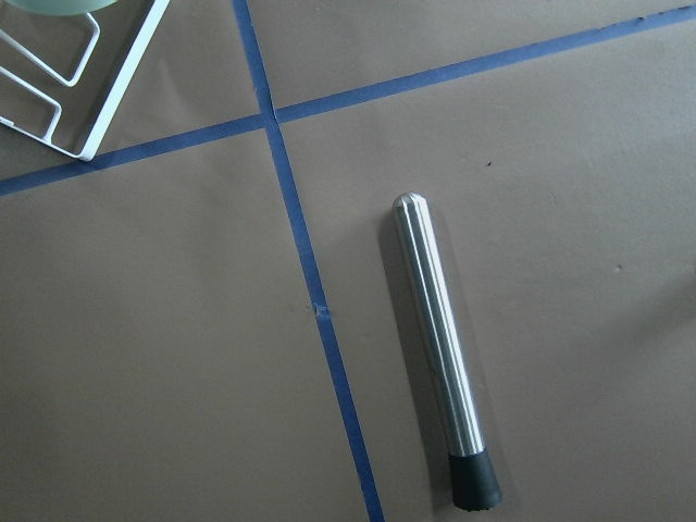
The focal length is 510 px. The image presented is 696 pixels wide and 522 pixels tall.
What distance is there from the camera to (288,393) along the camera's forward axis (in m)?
0.339

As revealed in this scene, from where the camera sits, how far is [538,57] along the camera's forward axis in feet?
1.126

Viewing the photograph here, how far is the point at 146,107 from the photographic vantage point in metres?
0.334

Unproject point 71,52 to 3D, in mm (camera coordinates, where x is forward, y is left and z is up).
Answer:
(329, 181, 138)

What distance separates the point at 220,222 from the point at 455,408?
0.196 metres

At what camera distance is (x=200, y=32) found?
33.4cm

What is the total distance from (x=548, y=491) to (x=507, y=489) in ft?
0.095

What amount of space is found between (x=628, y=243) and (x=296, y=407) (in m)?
0.252

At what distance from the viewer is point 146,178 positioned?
0.334 metres

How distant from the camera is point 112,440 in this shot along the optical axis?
334 millimetres

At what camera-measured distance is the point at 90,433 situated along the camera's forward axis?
33.4 cm

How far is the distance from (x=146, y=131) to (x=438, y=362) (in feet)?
0.803

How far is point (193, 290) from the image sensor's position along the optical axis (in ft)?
1.102

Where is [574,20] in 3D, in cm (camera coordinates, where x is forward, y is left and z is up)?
(34.4, -15.4, 16.6)

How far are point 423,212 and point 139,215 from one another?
0.187 m

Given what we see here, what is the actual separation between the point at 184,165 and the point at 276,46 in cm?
10.1

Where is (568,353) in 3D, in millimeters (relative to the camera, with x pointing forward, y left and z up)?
(346, -150, -62)

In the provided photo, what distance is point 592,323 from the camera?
0.347 meters
